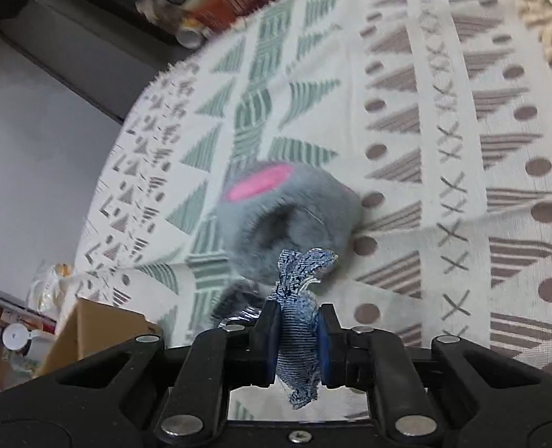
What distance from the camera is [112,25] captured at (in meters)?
0.731

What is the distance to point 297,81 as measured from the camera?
0.401 meters

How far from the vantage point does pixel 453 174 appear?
0.809ft

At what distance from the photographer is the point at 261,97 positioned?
0.435 m

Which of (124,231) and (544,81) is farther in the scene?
(124,231)

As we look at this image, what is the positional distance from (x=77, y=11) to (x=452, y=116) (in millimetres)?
797

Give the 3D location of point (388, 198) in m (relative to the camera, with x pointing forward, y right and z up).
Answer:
(0.273, 0.078, 0.018)

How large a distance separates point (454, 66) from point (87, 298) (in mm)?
545

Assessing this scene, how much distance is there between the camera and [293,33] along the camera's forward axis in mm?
462

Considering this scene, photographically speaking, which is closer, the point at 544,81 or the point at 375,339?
the point at 375,339

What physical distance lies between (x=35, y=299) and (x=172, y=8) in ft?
3.511

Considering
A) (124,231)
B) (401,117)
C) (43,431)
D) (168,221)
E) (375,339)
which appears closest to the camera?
(43,431)

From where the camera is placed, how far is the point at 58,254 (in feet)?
4.578

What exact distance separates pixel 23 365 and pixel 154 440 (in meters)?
1.981

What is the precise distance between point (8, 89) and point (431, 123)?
1629 millimetres

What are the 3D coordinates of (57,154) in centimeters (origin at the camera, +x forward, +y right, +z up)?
(144.1, -89.7, 27.6)

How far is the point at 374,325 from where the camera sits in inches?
9.43

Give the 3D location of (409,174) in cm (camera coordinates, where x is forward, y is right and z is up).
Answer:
(27.0, 9.4, 3.5)

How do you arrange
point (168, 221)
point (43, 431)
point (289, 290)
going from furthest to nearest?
1. point (168, 221)
2. point (289, 290)
3. point (43, 431)

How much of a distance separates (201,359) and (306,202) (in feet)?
0.530

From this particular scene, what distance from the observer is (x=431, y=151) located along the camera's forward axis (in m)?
0.267

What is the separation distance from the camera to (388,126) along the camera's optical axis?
30.0 cm

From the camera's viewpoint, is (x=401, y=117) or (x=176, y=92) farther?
(x=176, y=92)
